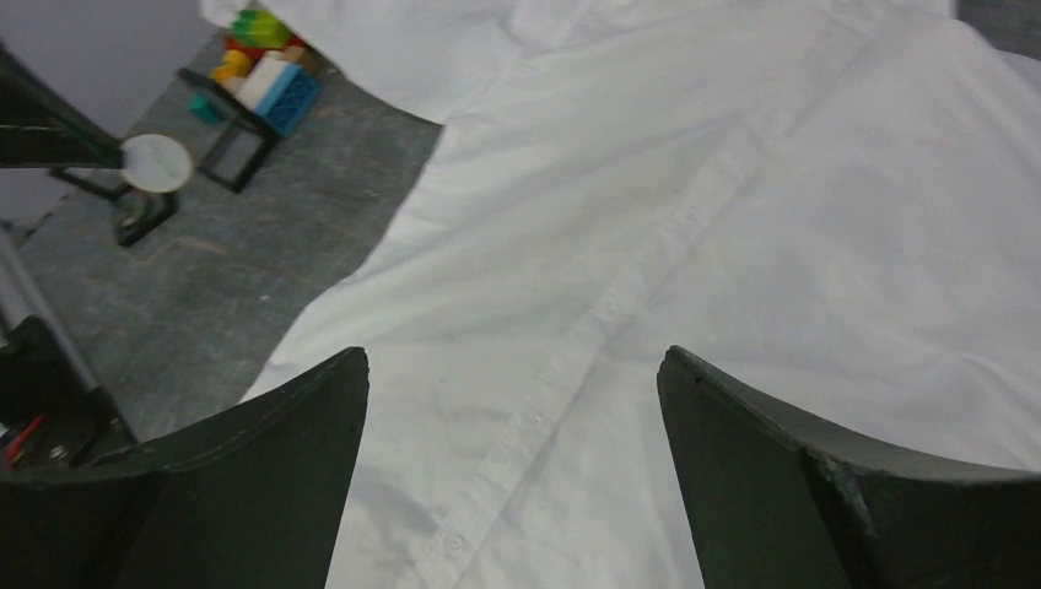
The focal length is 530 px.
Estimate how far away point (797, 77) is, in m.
0.34
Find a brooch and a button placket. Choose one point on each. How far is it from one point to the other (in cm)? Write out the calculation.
Brooch: pixel (156, 162), depth ≈ 35.6 cm
Button placket: pixel (615, 308), depth ≈ 35.0 cm
Offset in the image plane ≈ 32.4 cm
Depth offset = 35.6 − 35.0 = 0.6 cm
Straight-line distance = √(offset in the image plane² + depth offset²) = √(32.4² + 0.6²) = 32.4 cm
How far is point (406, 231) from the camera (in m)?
0.43
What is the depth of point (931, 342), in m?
0.29
